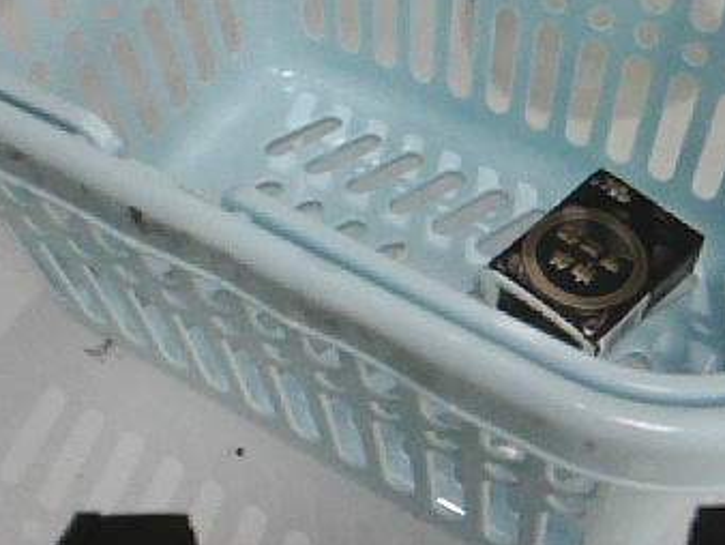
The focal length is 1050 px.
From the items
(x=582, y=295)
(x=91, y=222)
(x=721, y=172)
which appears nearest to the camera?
(x=91, y=222)

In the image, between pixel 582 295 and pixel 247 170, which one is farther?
pixel 247 170

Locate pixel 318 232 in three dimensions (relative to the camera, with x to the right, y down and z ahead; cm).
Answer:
(-0.9, -0.8, 22.5)

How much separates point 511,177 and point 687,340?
0.349 ft

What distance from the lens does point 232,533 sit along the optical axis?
0.382 m

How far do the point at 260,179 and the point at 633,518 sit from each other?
0.247m

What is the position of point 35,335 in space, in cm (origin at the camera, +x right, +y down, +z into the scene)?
(-13.2, 2.6, 43.6)

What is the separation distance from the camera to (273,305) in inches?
9.17

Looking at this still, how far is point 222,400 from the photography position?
402 mm

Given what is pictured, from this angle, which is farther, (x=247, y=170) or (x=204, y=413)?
(x=247, y=170)

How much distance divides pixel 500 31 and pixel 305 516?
0.210 meters

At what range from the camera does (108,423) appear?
41.1 cm

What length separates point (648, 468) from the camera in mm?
197

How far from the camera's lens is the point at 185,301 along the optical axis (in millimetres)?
332

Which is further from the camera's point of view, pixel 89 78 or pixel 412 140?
pixel 412 140

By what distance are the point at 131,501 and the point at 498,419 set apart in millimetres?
222

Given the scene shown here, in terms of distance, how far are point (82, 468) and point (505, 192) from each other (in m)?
0.207

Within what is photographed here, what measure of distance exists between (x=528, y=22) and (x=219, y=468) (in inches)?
8.21

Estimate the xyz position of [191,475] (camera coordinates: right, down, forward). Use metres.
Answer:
(-0.063, 0.076, 0.396)

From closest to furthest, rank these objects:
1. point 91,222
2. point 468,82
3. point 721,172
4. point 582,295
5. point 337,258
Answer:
point 337,258 → point 91,222 → point 582,295 → point 721,172 → point 468,82

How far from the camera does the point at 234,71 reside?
1.599 feet

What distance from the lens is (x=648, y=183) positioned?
0.432 metres

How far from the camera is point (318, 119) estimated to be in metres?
0.489
